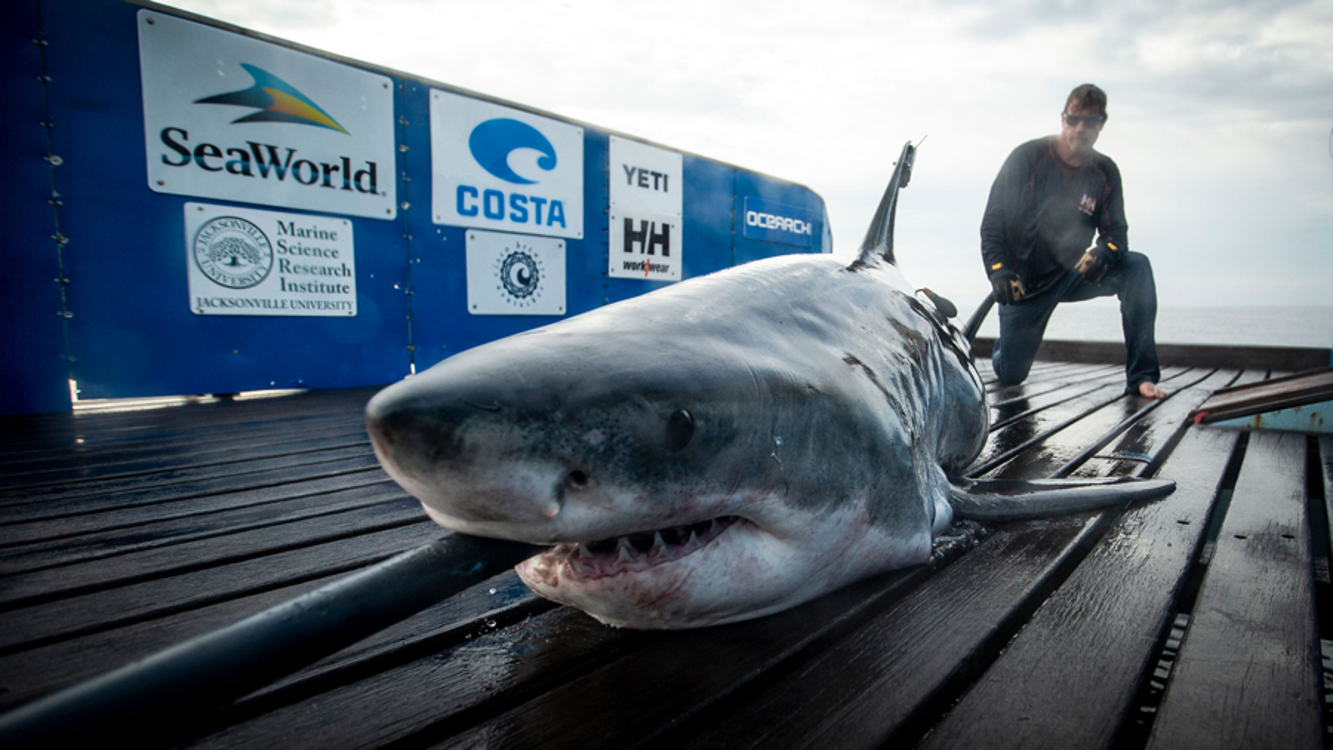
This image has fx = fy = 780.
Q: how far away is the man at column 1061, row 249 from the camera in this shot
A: 347.3 centimeters
